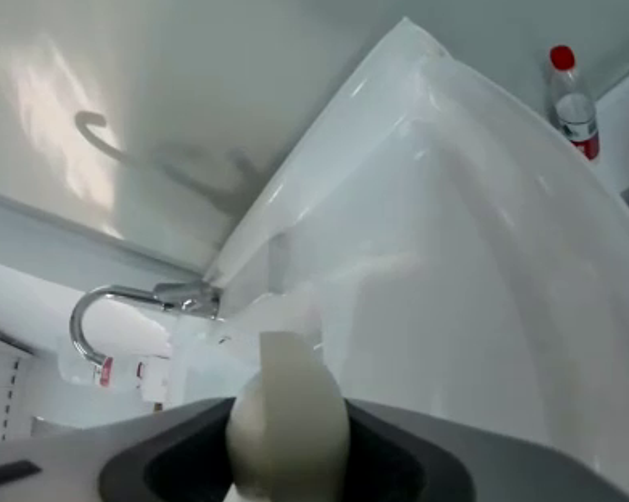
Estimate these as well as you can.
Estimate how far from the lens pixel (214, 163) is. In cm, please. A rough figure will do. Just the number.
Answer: 41
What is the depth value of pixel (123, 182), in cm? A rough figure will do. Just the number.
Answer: 41
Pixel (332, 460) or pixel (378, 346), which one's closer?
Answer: pixel (332, 460)
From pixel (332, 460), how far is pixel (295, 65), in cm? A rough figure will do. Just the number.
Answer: 40
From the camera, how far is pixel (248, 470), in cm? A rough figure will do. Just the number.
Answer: 7
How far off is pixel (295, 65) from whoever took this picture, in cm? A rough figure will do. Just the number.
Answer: 30
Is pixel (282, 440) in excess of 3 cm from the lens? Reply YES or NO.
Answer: YES
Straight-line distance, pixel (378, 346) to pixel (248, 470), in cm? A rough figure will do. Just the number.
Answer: 13
